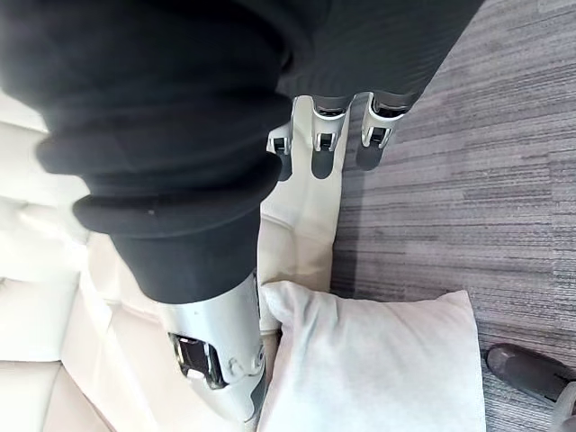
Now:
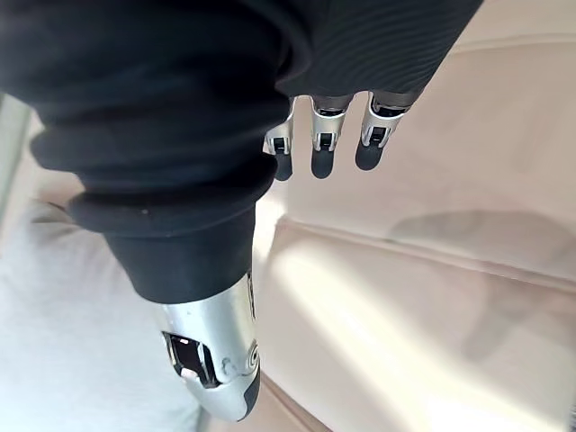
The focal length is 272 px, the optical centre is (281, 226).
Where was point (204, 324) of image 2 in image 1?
on the gripper
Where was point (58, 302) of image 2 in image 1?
out of view
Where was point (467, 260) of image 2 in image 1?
hidden
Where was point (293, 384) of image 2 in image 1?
out of view
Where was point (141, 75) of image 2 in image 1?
on the gripper
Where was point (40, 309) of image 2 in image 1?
out of view
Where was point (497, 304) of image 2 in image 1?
hidden
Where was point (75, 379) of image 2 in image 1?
out of view
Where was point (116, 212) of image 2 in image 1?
on the gripper
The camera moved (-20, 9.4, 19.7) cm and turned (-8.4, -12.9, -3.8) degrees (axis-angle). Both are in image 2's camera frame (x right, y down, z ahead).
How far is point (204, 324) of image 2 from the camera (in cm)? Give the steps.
In image 1: it moves with the camera, so can't triangulate
Depth by eye ≈ 7.4 cm
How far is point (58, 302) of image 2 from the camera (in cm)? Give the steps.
In image 1: out of view, so can't triangulate
Depth by eye ≈ 41.6 cm
